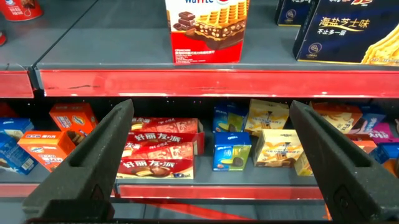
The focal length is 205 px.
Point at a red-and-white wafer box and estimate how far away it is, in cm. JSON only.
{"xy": [207, 30], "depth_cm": 22.9}
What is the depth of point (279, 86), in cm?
27.0
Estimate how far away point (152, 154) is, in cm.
48.6
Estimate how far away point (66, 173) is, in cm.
7.3
